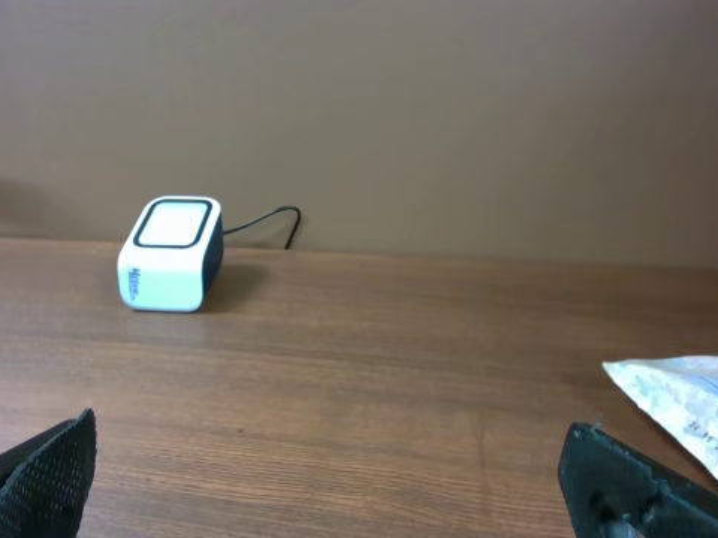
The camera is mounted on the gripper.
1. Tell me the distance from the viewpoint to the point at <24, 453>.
Looks like 7.3 centimetres.
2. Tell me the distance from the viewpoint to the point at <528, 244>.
Looks like 63.1 centimetres.
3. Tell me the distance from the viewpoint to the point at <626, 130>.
Looks like 56.6 centimetres.
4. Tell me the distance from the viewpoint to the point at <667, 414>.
Looks like 34.9 centimetres.
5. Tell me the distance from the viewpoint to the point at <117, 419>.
Looks like 35.4 centimetres.
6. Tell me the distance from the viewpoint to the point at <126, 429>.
Looks like 34.5 centimetres.
